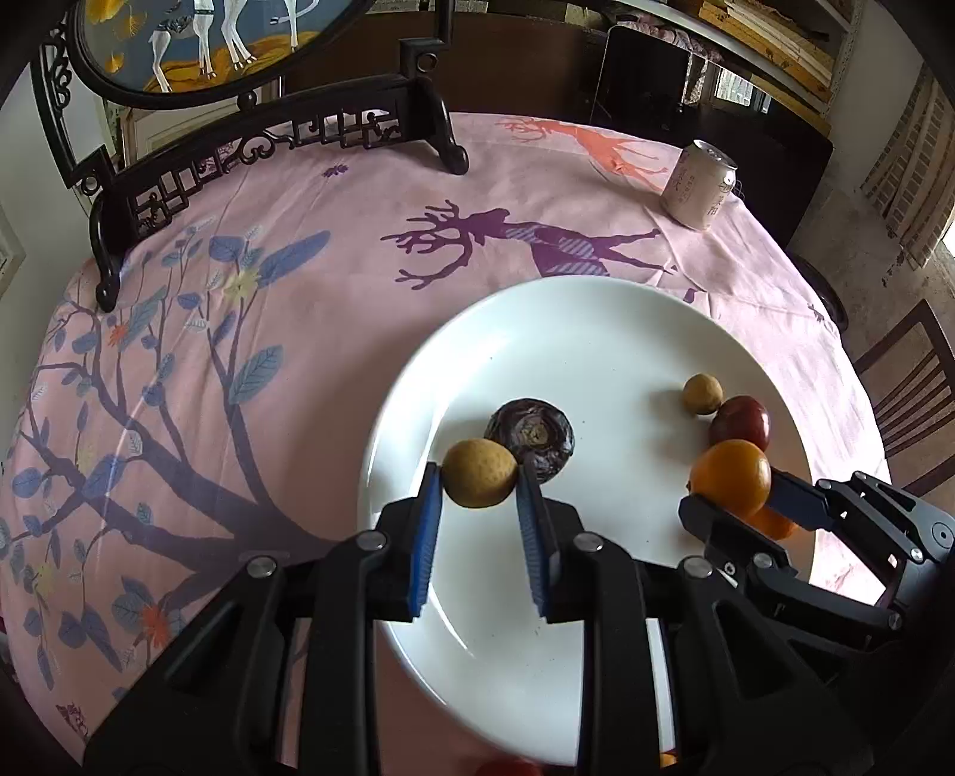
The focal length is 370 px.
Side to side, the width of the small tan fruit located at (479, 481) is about 1 in.
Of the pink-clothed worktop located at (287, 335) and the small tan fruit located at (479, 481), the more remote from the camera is the pink-clothed worktop.
